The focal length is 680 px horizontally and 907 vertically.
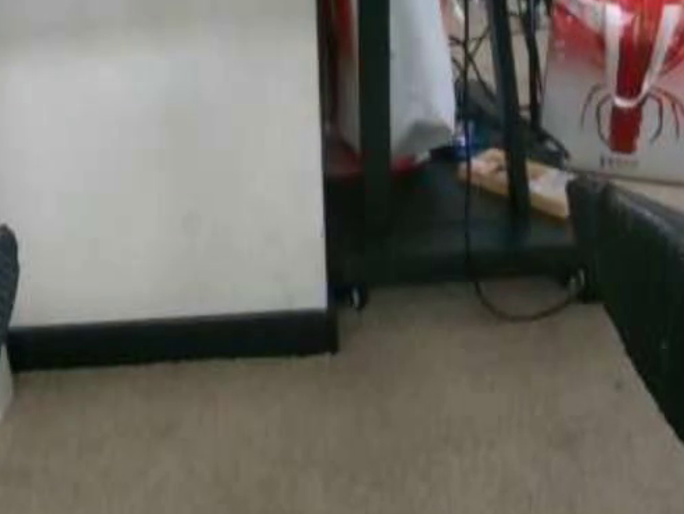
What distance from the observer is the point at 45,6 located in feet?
2.455

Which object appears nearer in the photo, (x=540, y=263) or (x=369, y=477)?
(x=369, y=477)

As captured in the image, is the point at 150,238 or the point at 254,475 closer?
the point at 254,475

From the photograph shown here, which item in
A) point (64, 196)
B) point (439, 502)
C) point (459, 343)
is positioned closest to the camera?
point (439, 502)

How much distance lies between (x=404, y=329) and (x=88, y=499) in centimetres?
46.0

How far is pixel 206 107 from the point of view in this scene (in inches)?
32.14

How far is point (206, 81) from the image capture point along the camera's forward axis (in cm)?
80.5

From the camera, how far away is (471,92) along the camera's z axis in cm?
150.1

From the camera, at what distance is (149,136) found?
819 mm

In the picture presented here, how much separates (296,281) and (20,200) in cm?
37.1

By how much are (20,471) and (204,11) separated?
1.516 feet

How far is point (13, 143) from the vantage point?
799mm

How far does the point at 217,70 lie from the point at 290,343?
0.299m

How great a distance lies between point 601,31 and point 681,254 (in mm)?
1309

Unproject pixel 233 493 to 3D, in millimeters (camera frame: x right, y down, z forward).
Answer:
(-119, 193, 746)

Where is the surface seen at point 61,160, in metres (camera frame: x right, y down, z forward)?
(-0.354, -0.089, 0.814)

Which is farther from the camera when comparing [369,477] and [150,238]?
[150,238]

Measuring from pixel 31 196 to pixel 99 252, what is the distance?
0.340ft

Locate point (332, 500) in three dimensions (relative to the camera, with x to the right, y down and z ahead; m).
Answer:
(-0.013, 0.192, 0.742)

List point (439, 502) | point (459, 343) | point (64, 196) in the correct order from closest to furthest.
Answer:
point (439, 502), point (64, 196), point (459, 343)

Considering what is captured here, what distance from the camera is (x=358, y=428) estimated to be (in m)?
0.833

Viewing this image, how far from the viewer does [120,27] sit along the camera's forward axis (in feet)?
2.523

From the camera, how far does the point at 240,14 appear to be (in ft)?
2.571
